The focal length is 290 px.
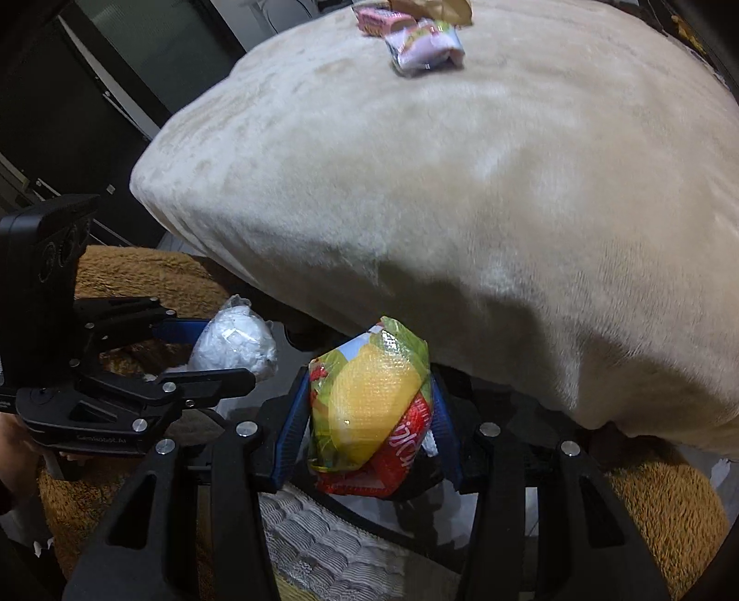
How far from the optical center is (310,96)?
154mm

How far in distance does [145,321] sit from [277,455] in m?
0.145

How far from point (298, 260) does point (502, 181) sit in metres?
0.115

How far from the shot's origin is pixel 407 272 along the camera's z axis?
4.67 inches

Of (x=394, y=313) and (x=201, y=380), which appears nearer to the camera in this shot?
(x=201, y=380)

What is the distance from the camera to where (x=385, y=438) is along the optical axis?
9.2 centimetres

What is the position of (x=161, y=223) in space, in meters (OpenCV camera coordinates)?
(-0.242, -0.099, 0.263)

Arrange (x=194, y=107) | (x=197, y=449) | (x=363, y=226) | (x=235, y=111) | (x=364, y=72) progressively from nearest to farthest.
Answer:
(x=197, y=449) < (x=363, y=226) < (x=364, y=72) < (x=235, y=111) < (x=194, y=107)

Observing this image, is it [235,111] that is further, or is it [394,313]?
[235,111]

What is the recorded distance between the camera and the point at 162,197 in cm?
20.8

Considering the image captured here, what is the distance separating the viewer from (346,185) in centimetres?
12.2

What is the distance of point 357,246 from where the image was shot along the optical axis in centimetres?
12.5

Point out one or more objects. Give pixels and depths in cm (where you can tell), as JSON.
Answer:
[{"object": "yellow-and-red snack wrapper", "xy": [370, 406], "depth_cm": 9.6}, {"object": "pink snack packet", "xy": [424, 47]}]

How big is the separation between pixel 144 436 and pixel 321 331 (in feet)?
1.512

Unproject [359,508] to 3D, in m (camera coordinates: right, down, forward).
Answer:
(-0.013, 0.405, 0.465)

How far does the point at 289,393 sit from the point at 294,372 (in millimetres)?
563

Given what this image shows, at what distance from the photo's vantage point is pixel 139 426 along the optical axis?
0.077 metres

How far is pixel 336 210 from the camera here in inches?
4.94
